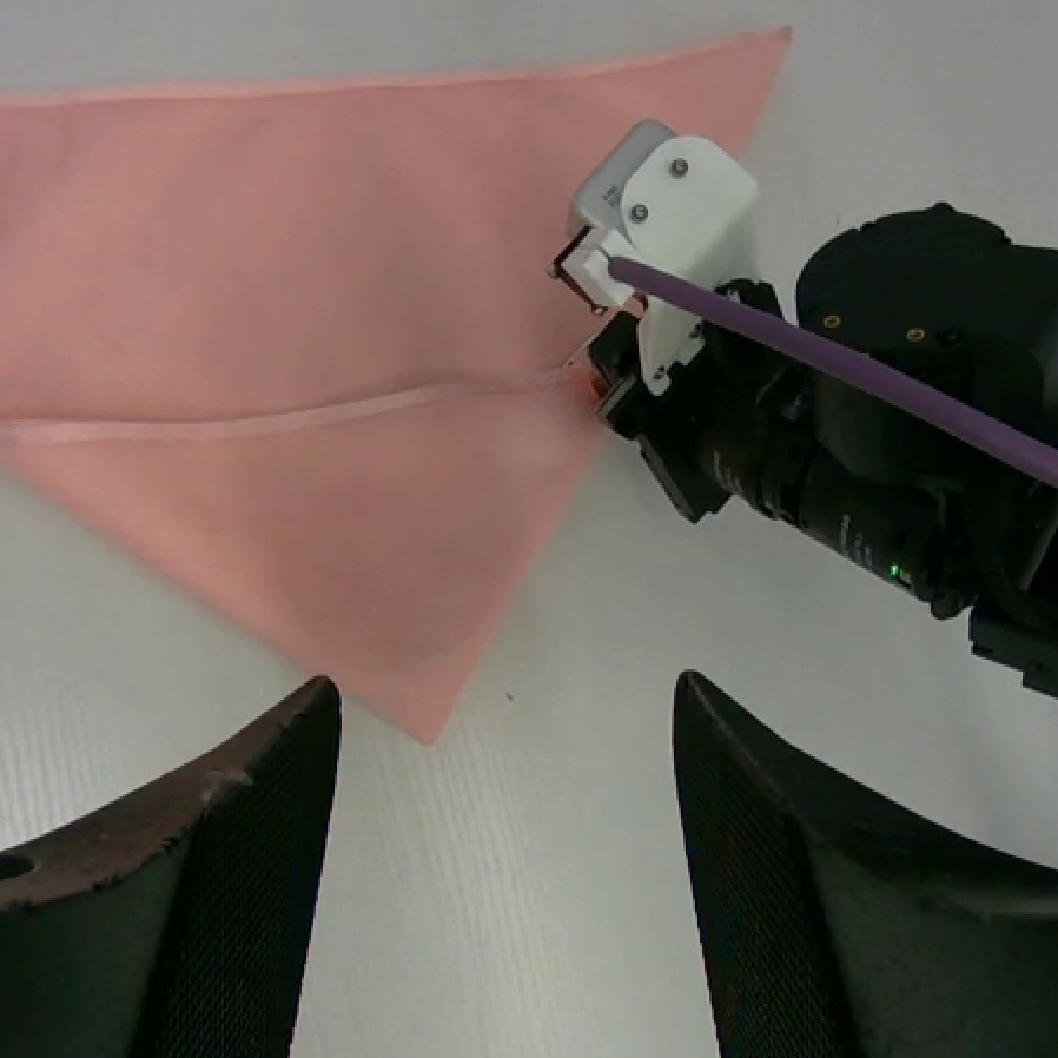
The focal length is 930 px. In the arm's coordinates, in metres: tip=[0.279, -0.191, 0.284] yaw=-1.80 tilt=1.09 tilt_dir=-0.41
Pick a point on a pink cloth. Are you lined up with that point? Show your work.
Pink cloth: pixel (255, 323)
Going straight down, the gripper lands at: (302, 720)
Gap right in the picture ≈ -0.028 m
Gap up in the picture ≈ 0.177 m
Picture right, in the arm's axes = (cos(yaw), sin(yaw)) = (cos(-1.80), sin(-1.80)) = (-0.227, -0.974)
Picture up, in the arm's axes = (-sin(yaw), cos(yaw)) = (0.974, -0.227)
Move = gap right · picture right + gap up · picture up = -0.028 · (-0.227, -0.974) + 0.177 · (0.974, -0.227) = (0.179, -0.013) m
Goal = tip + move = (0.279, -0.191) + (0.179, -0.013) = (0.458, -0.204) m
Distance to move = √(0.179² + (-0.013)²) = 0.179 m
Lined up (within 0.02 m)? 0.179 ≥ 0.02, so no
